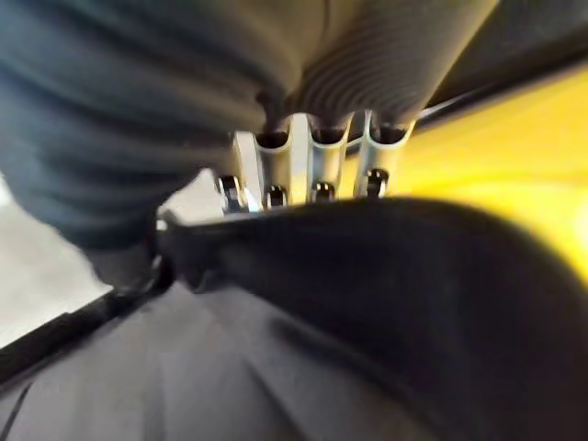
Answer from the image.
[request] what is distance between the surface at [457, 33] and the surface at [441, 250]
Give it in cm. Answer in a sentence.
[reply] It comes to 5.7 cm.
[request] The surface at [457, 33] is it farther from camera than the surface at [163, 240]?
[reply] No
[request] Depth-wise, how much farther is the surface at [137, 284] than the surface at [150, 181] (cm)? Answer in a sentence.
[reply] My estimate is 6.9 cm.
